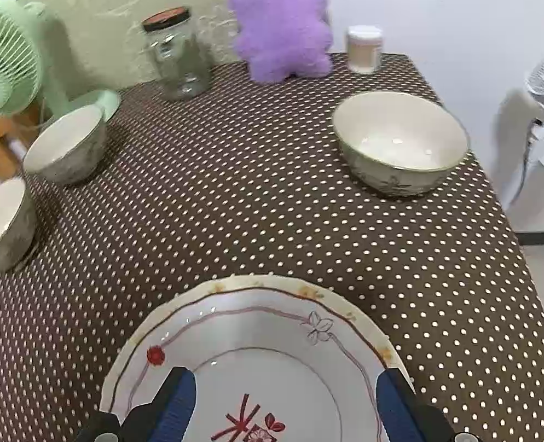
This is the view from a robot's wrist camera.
Operator: Depth to the tabletop at (232, 197), please.
Robot: 336 millimeters
Operator: How much farther away does the spot at (71, 60) sit than the spot at (482, 402)?
Robot: 326 millimeters
Operator: Say which is nearer to the lens: the spot at (498, 137) or the red-patterned plate at (265, 421).
Robot: the red-patterned plate at (265, 421)
Operator: Pick the nearer of the spot at (391, 17) and the cream plate at (287, 295).
Robot: the cream plate at (287, 295)
Operator: How far from the camera would you say the spot at (221, 352) is?
Robot: 208 millimeters
Operator: What's the distance from my viewpoint to the spot at (156, 28)?
Robot: 388 millimeters
Operator: camera to the spot at (50, 265) distance pls
Robot: 322 millimeters
